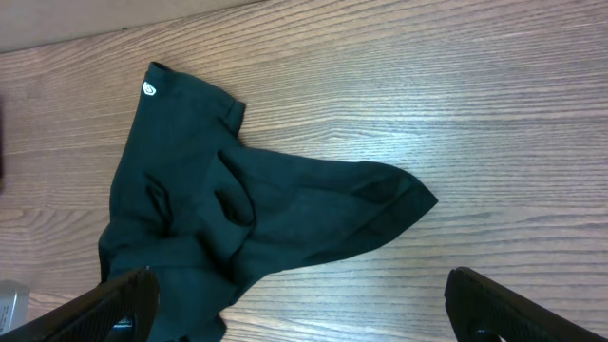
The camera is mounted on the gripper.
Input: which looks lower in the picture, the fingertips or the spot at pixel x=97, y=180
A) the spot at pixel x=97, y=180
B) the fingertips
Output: B) the fingertips
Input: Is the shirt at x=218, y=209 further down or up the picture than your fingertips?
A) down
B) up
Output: B) up
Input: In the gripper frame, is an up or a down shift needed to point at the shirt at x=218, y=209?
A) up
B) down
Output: B) down
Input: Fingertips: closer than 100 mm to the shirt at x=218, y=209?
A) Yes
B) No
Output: B) No
